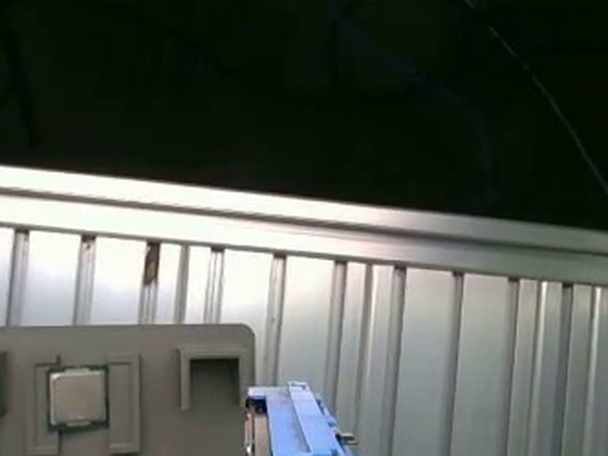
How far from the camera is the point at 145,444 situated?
421 millimetres

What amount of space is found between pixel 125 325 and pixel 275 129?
0.921 meters

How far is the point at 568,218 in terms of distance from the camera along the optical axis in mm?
1408

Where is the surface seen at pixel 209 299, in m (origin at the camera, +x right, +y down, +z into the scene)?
(-0.059, 0.045, 0.450)

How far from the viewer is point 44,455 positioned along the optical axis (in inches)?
15.94

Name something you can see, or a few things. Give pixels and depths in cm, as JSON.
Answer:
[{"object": "small chip", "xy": [72, 396], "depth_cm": 41.0}, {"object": "ribbed table", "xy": [526, 401], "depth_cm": 48.1}]

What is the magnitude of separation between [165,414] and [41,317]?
0.096m

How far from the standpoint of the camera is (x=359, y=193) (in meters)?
1.340

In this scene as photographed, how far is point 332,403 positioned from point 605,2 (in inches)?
49.83

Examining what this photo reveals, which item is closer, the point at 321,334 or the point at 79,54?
the point at 321,334

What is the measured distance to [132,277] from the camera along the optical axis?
17.40 inches

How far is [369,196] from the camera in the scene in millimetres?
1343

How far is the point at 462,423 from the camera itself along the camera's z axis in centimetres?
47.1

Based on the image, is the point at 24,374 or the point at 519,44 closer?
the point at 24,374

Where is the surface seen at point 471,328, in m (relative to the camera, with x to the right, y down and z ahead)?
(0.110, 0.067, 0.480)

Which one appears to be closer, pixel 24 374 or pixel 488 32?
pixel 24 374

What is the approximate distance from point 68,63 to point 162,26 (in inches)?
6.88

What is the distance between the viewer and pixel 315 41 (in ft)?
4.420
